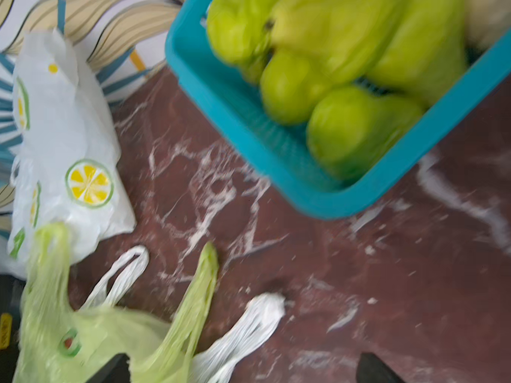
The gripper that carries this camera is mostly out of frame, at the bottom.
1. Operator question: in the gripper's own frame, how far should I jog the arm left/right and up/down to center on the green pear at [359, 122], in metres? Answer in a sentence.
The in-plane displacement from the gripper axis to the green pear at [359, 122] amounts to 0.083 metres to the right and 0.066 metres up.
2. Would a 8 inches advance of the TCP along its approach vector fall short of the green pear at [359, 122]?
No.
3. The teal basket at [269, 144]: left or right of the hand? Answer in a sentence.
For alignment with the teal basket at [269, 144], the direction of travel is right.
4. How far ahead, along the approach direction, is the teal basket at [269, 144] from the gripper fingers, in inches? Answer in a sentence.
The approach depth from the fingertips to the teal basket at [269, 144] is about 5.1 inches.
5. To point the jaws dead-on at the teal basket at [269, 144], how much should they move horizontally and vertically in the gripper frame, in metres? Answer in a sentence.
To center the teal basket at [269, 144] on the tool axis, the gripper moves 0.018 metres to the right and 0.052 metres up.
